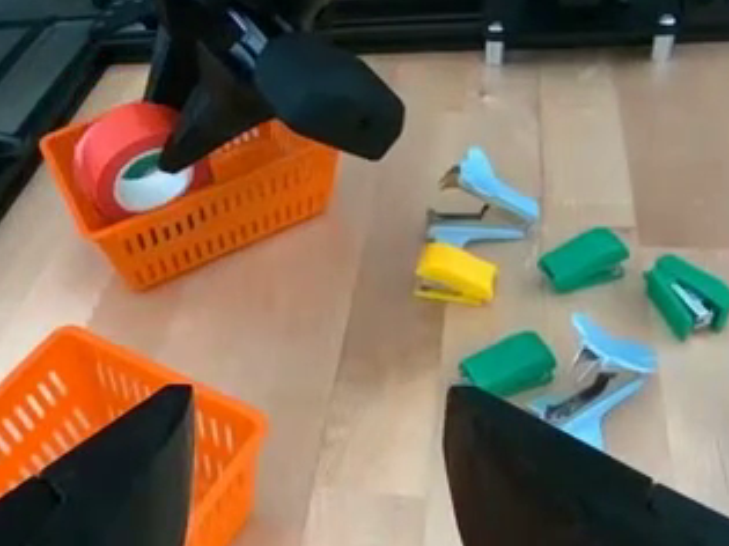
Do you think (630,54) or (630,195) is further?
(630,54)

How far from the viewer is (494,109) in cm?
51.0

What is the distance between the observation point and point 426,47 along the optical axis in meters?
0.57

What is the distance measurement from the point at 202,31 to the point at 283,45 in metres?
0.06

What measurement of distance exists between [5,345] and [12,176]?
145 mm

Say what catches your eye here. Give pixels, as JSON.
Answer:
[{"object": "larger orange basket", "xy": [45, 454]}]

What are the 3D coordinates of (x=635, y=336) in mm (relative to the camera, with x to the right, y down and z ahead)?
(122, 29, 365)

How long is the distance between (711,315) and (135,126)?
28.1cm

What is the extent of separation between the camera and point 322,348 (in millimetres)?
372

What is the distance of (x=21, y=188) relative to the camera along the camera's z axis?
488mm

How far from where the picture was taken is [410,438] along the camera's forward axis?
332 mm

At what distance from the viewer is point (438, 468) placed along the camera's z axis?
0.32 metres

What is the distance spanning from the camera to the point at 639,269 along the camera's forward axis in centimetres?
39.6

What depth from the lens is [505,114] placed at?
504mm

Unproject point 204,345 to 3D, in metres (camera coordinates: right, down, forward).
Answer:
(-0.083, 0.037, 0.377)

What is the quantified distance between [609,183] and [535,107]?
88mm

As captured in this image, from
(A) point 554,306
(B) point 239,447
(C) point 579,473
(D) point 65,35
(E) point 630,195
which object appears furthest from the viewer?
(D) point 65,35

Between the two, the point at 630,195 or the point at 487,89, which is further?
the point at 487,89
